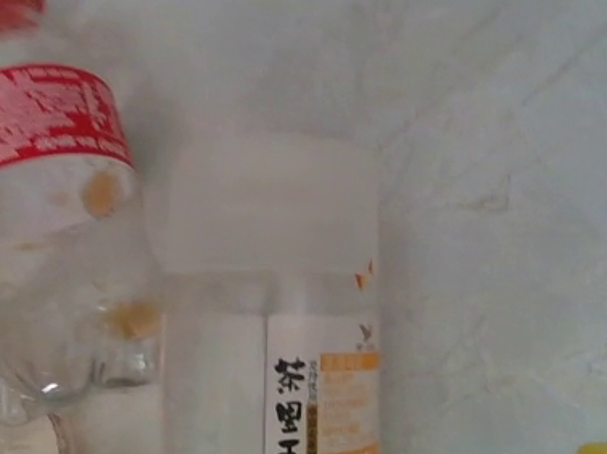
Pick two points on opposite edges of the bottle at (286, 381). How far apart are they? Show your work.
Actual size: about 5.3 cm
Edges: (161, 379), (377, 383)
Size in the image = sqrt((377 - 161)^2 + (383 - 379)^2) = 216 px
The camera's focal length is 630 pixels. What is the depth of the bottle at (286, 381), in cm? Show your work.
Distance from the camera = focal length * actual size / size in the image = 630 * 5.3 / 216 = 15.5 cm
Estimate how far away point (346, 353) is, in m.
0.148
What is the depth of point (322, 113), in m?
0.204
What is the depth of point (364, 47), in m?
0.201
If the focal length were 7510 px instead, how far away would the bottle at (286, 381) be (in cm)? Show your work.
Distance from the camera = focal length * actual size / size in the image = 7510 * 5.3 / 216 = 184.3 cm
